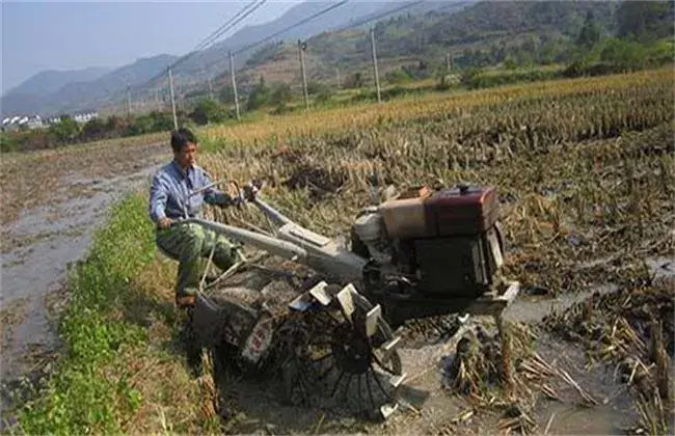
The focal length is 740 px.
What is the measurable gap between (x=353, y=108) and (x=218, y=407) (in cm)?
2977

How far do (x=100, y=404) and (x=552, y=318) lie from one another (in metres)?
3.48

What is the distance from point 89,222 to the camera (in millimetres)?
16281

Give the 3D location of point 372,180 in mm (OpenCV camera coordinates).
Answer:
(629, -686, 13352)

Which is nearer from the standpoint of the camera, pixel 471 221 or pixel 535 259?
pixel 471 221

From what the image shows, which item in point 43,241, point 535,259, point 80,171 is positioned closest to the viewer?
point 535,259

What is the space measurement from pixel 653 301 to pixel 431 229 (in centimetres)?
240

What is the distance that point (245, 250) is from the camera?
21.9 feet

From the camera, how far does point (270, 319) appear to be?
5.03 m

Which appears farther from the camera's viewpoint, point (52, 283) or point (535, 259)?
point (52, 283)

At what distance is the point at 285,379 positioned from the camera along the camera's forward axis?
5109 mm

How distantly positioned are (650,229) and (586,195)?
183cm

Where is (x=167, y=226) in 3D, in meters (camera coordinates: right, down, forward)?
(-1.30, 0.07, 5.66)

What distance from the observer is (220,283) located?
18.3ft

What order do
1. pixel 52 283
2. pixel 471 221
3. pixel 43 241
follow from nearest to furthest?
pixel 471 221
pixel 52 283
pixel 43 241

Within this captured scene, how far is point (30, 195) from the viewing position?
23.7m

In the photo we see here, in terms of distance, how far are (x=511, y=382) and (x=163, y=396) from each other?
91.6 inches

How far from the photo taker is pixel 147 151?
3666cm

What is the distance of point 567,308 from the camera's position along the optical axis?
5.98 meters

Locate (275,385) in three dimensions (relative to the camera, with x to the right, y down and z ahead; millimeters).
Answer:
(-450, 1223, 5379)

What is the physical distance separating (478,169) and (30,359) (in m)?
8.46

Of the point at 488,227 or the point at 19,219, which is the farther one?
the point at 19,219

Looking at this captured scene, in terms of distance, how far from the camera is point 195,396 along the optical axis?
4.95 m
